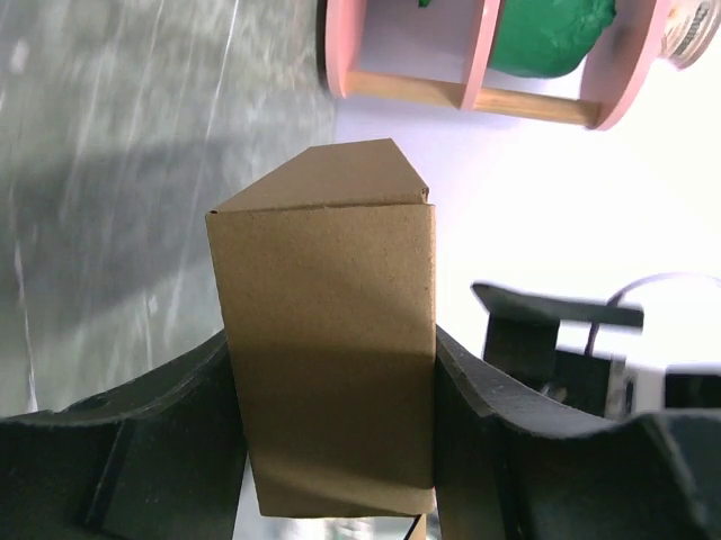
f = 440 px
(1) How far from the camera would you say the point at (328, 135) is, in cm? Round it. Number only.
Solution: 66
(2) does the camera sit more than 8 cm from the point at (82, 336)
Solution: yes
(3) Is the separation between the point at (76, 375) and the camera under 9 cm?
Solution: no
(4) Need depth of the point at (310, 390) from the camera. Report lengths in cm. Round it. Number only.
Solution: 11
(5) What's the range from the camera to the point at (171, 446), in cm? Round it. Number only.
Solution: 8
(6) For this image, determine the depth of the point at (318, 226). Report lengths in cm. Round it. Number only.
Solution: 10
